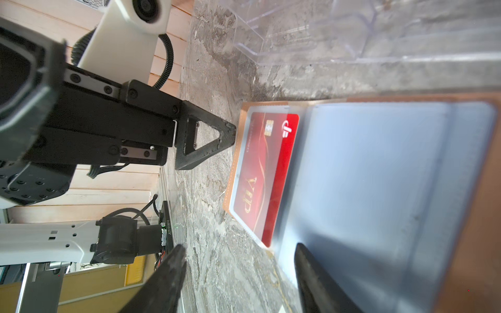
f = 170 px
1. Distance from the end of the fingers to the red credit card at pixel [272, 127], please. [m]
0.082 meters
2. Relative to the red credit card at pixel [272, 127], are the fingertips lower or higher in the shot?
lower
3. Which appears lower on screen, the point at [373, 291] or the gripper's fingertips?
the point at [373, 291]
